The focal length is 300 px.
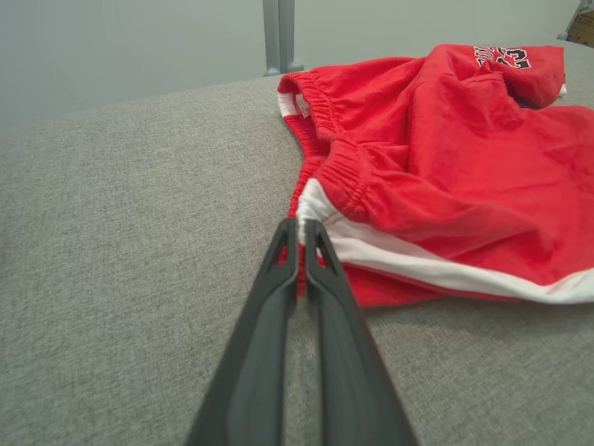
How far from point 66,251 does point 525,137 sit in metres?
0.307

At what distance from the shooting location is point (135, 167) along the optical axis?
0.651 feet

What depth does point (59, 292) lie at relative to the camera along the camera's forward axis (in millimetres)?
138

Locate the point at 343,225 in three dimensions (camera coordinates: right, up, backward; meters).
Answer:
(0.018, -0.001, -0.115)

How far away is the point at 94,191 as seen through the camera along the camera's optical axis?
18.2cm

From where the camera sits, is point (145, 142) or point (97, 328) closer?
point (97, 328)

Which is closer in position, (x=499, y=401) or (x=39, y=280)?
(x=499, y=401)

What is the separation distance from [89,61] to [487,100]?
566 millimetres

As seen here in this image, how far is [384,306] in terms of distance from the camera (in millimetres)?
140

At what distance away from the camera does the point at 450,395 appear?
119 mm

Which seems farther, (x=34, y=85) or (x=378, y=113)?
(x=34, y=85)

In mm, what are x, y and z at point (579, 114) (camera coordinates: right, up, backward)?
(211, 81, -217)

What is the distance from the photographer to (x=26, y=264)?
0.482 ft

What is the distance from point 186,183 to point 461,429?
0.598 ft

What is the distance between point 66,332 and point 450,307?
17.1 centimetres

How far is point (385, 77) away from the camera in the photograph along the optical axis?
22.3 cm

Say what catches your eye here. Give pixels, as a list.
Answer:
- waistband [322,205]

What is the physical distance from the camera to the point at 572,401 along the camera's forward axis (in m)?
0.119
